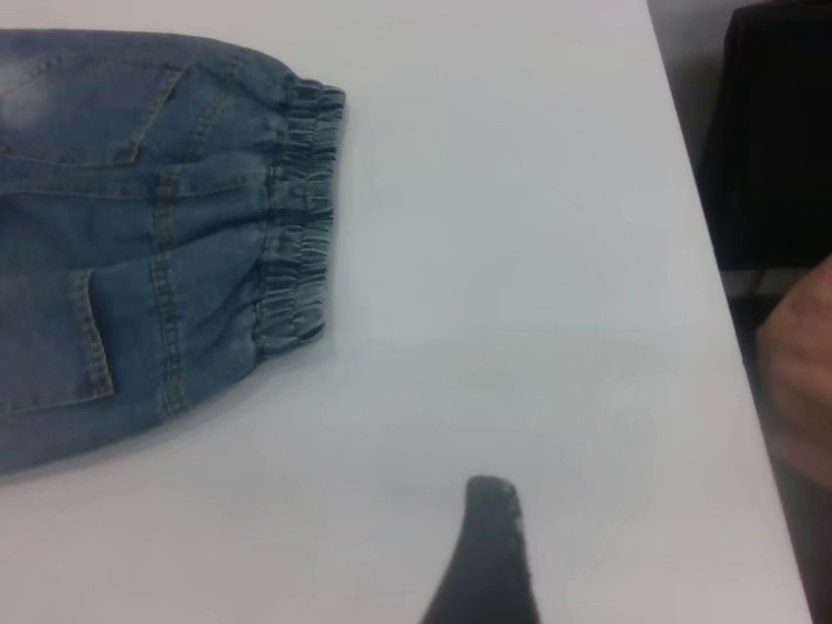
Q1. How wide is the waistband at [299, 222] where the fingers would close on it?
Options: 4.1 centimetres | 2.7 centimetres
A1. 4.1 centimetres

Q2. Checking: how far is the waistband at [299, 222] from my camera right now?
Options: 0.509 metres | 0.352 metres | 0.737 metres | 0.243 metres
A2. 0.509 metres

